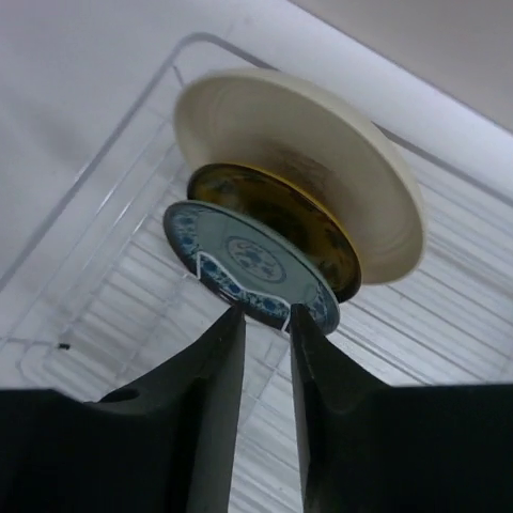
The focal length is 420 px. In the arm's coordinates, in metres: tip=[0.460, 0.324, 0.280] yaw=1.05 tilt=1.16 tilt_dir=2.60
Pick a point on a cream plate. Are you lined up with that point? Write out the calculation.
Cream plate: pixel (269, 120)
Spot straight below the gripper: (265, 356)
Gap right in the image ≈ 0.001 m
Gap up in the image ≈ 0.140 m
Image right, in the arm's axes = (cos(yaw), sin(yaw)) = (cos(1.05), sin(1.05)) = (0.498, 0.867)
Image up, in the arm's axes = (-sin(yaw), cos(yaw)) = (-0.867, 0.498)
Move = gap right × image right + gap up × image up = 0.001 × (0.498, 0.867) + 0.140 × (-0.867, 0.498) = (-0.121, 0.071) m
Target = tip + move = (0.460, 0.324) + (-0.121, 0.071) = (0.339, 0.395) m
Length of the move = √((-0.121)² + 0.071²) = 0.140 m
Lined up (within 0.02 m)? 0.140 ≥ 0.02, so no
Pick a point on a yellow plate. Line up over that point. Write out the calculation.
Yellow plate: pixel (250, 191)
Spot straight below the gripper: (265, 356)
Gap right in the image ≈ -0.011 m
Gap up in the image ≈ 0.106 m
Image right, in the arm's axes = (cos(yaw), sin(yaw)) = (cos(1.05), sin(1.05)) = (0.498, 0.867)
Image up, in the arm's axes = (-sin(yaw), cos(yaw)) = (-0.867, 0.498)
Move = gap right × image right + gap up × image up = -0.011 × (0.498, 0.867) + 0.106 × (-0.867, 0.498) = (-0.097, 0.043) m
Target = tip + move = (0.460, 0.324) + (-0.097, 0.043) = (0.363, 0.367) m
Length of the move = √((-0.097)² + 0.043²) = 0.106 m
Lined up already (within 0.02 m)? 0.106 ≥ 0.02, so no
